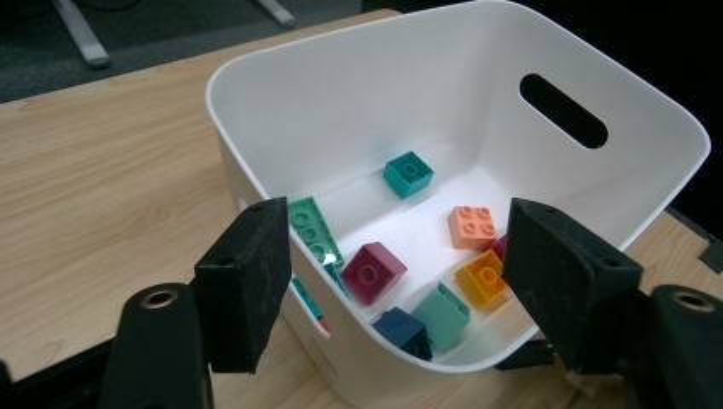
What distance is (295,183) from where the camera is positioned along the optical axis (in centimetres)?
29.0

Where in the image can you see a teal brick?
(408, 172)

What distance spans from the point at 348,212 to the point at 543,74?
0.191 metres

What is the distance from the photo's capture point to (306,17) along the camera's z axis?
5.563ft

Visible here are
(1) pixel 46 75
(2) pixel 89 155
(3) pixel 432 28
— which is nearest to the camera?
(3) pixel 432 28

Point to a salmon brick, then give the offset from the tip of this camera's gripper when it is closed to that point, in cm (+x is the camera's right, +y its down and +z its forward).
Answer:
(471, 225), offset (8.0, 0.9, 19.0)

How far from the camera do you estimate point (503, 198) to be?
1.163ft

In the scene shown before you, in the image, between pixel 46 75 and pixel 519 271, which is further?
pixel 46 75

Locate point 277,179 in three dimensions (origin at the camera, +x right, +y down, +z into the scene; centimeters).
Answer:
(-6.1, -1.8, 26.9)

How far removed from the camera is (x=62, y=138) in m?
0.315

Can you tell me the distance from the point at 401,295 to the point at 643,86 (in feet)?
0.716

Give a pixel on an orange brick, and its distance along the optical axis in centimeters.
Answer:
[483, 276], 28.8 centimeters

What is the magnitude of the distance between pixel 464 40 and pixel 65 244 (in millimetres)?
337

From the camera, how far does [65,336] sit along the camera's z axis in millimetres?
230

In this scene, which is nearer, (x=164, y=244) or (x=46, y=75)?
(x=164, y=244)

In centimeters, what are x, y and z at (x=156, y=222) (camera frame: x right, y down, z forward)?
(-16.0, 1.3, 28.6)

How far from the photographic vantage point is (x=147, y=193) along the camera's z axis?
11.78 inches

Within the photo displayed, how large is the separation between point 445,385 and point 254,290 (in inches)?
8.81

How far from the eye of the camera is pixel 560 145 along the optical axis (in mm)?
302

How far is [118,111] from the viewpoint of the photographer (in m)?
0.342

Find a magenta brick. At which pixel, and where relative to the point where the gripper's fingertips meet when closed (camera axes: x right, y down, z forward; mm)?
[372, 273], offset (-2, 41, 151)

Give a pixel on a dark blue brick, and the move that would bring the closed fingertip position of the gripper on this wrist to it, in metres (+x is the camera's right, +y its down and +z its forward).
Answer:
[403,331], offset (0.017, 0.074, 0.125)

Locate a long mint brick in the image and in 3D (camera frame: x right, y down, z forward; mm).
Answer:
(314, 232), at (-35, 20, 275)
